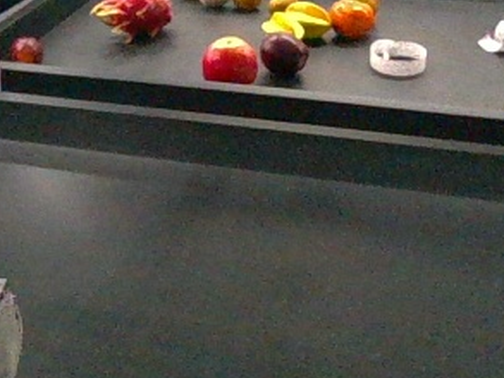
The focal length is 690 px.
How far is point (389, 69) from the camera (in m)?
1.217
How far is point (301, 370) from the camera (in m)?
0.652
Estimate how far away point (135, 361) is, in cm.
66.3
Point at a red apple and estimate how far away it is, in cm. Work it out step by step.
Location: (229, 62)
Edge pixels: (203, 60), (257, 60)
Span in the image = 257 - 203 = 54 px
Actual span ≈ 9.0 cm
Distance = focal length · actual span / span in the image = 690 · 9.0 / 54 = 115.0 cm
